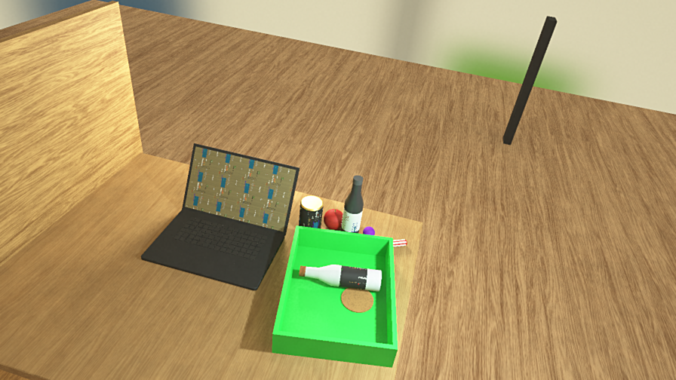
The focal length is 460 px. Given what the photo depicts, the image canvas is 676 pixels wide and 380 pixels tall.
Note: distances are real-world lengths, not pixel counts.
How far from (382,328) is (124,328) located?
0.659 meters

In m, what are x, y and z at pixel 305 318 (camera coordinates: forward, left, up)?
(1.234, 0.087, -0.343)

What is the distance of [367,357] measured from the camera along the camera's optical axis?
3.696ft

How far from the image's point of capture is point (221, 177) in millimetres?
1494

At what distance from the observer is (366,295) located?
1.317 metres

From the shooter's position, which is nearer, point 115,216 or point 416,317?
point 115,216

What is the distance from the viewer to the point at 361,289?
4.314ft

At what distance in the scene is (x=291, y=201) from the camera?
4.802 ft

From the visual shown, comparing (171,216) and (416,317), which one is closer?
(171,216)

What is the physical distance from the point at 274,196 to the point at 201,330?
1.549 ft

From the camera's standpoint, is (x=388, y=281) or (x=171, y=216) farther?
(x=171, y=216)

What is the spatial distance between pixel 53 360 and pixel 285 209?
71.6cm

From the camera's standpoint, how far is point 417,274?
269.1 centimetres

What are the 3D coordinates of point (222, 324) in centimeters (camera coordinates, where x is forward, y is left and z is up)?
(119.4, 29.7, -34.7)

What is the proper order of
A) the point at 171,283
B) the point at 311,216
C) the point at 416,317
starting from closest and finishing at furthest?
the point at 171,283
the point at 311,216
the point at 416,317

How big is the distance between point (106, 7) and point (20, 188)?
0.599 meters

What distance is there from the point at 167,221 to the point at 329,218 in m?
0.521

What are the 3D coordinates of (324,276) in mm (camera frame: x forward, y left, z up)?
(1304, 39, -243)

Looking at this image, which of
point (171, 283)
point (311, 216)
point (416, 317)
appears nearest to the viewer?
point (171, 283)

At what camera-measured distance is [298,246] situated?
1453mm

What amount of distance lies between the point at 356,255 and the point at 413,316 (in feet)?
3.743

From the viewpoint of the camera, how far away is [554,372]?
224.9 cm

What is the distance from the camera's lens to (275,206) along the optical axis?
147.3cm
